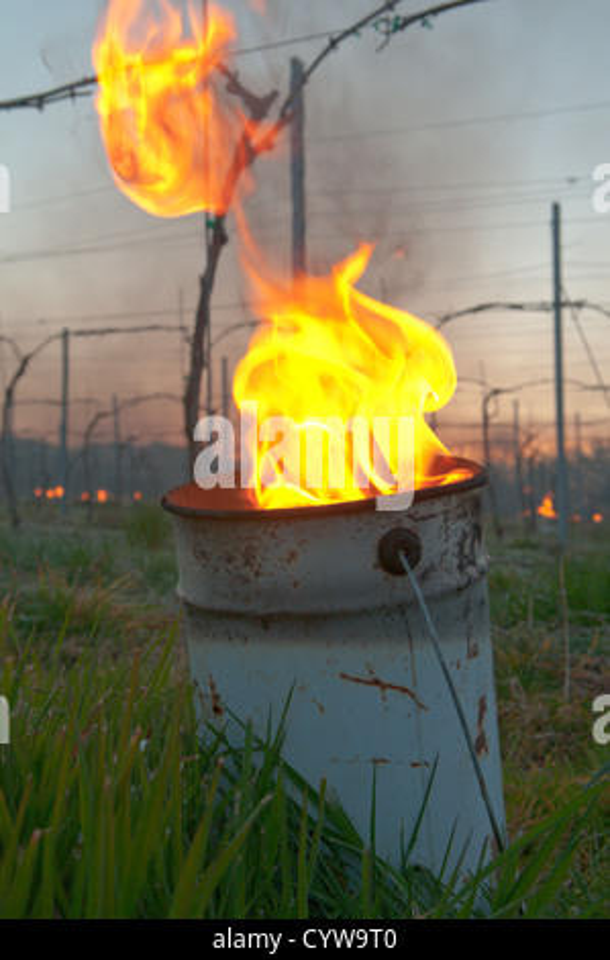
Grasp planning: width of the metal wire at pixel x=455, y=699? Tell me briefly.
roughly 4 mm
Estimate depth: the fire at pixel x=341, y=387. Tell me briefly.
1199 mm from the camera.
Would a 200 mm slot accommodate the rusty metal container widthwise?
No.
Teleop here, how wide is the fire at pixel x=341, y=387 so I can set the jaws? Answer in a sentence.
That'd be about 216 mm.
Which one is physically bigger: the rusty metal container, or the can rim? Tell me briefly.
Looks like the rusty metal container.
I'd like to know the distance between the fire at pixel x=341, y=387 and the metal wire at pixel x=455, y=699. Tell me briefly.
approx 357 mm
